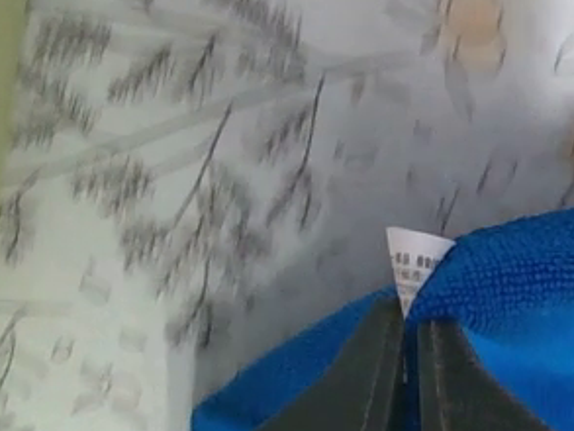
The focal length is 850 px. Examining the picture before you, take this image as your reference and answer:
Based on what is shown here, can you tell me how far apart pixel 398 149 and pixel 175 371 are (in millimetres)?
80

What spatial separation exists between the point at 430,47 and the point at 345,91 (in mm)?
19

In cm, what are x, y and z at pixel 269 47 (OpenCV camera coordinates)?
(-0.3, -3.3, 16.8)

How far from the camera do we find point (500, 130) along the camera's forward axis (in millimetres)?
165

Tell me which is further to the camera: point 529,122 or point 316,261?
point 316,261

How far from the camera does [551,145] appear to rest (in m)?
0.16

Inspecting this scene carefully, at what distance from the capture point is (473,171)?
0.17m

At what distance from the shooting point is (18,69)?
0.592ft

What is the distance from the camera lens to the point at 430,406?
0.09 m

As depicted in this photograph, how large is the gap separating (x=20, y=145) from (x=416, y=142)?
84 mm

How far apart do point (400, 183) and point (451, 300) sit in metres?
0.04

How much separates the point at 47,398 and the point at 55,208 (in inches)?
2.13

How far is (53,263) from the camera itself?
202mm

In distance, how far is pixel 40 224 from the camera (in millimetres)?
198

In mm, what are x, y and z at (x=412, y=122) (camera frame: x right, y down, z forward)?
(26, -19, 168)

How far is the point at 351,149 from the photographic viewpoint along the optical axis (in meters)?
0.17

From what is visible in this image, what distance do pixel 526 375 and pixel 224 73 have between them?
0.284ft

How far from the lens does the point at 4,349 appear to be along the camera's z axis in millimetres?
217

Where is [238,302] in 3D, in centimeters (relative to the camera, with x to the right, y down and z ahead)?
(-1.0, 2.0, 19.6)
